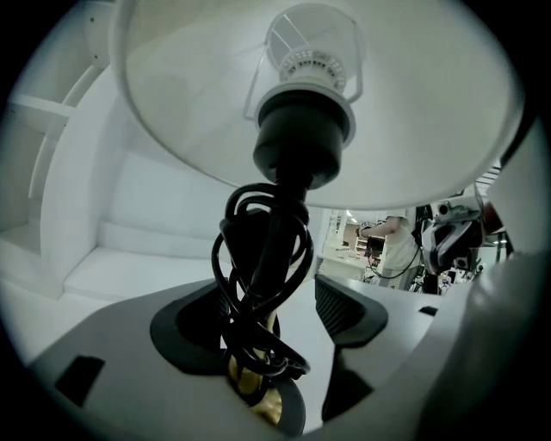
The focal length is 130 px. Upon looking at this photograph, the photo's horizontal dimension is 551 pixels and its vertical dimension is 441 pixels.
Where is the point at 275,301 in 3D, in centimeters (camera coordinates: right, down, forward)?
(0.0, 5.3, 7.4)

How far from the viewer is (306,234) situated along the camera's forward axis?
0.077 metres

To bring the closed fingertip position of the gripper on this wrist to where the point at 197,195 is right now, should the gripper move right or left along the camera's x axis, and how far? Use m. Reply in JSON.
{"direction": "left", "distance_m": 0.263}

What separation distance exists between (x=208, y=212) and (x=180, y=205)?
0.098m

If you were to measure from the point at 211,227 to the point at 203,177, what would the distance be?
179 mm

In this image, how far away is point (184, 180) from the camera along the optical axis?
0.351m

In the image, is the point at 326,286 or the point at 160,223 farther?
the point at 160,223

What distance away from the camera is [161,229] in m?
0.311

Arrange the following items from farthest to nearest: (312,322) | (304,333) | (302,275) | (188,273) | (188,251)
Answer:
(188,251) → (188,273) → (312,322) → (304,333) → (302,275)

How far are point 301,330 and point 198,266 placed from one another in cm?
31.1

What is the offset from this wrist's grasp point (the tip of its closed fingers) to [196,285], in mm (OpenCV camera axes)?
(-66, -4, -29)

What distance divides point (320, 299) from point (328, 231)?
1374 millimetres

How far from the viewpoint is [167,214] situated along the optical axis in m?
0.324

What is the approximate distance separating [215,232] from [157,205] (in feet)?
0.697

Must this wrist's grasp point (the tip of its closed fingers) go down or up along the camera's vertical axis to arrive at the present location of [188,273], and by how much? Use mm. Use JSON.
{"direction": "down", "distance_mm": 85}

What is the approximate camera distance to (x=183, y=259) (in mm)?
336

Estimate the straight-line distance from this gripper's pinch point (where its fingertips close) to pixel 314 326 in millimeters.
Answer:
204

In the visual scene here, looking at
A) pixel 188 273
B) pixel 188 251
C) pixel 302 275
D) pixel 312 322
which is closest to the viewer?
pixel 302 275

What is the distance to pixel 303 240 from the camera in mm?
77

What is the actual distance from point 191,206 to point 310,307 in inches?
17.90

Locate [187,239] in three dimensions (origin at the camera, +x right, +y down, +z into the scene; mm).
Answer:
(-278, 66, 363)

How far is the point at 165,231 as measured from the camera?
1.047 ft

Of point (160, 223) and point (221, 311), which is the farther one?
point (160, 223)

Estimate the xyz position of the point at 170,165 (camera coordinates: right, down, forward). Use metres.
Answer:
(-0.312, -0.158, 0.312)

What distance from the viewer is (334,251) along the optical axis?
1.206m

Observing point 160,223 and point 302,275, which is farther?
point 160,223

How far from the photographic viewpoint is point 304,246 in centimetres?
7.7
